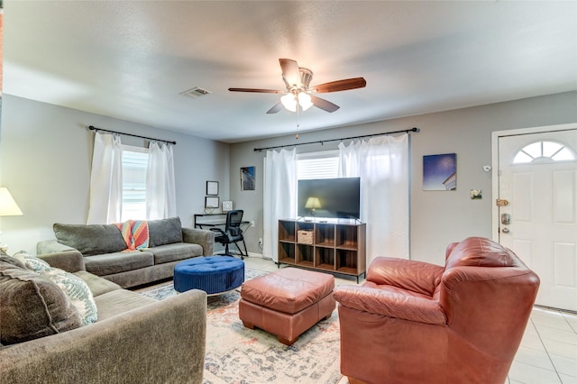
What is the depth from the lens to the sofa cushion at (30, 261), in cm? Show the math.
Edges: (14, 253), (49, 270)
Physical size across the line of sight ≈ 26.8 cm
Size in the image = √((49 - 14)² + (270 - 253)²) = 39 px
Focal length ≈ 280 px
Depth = focal length · physical size / size in the image = 280 · 26.8 / 39 = 192.4 cm
